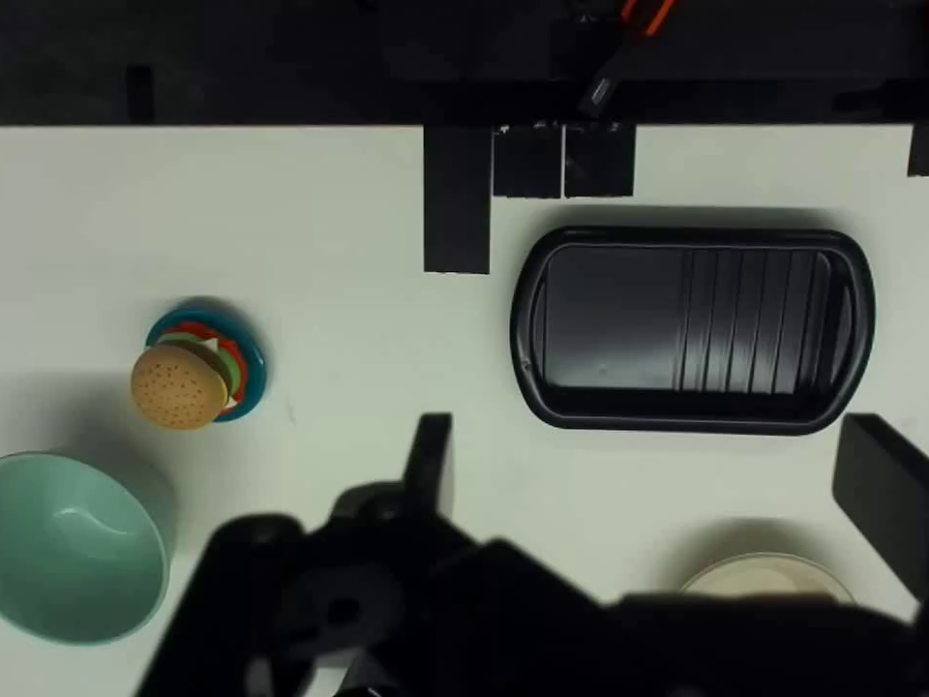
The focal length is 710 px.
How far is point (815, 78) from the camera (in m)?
0.491
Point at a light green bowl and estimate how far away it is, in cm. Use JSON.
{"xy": [64, 552], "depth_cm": 60.3}
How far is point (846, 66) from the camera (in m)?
0.486
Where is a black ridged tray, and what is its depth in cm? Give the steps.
Pixel: (697, 330)
Opposite edges: (509, 326), (874, 334)
Span in pixels = √((874 - 509)² + (334 - 326)²) = 365 px
Real span ≈ 26.4 cm
Depth = focal length × real span / span in pixels = 710 × 26.4 / 365 = 51.4 cm
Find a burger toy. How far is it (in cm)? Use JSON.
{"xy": [181, 386], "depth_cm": 51.7}
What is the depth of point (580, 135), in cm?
50.5
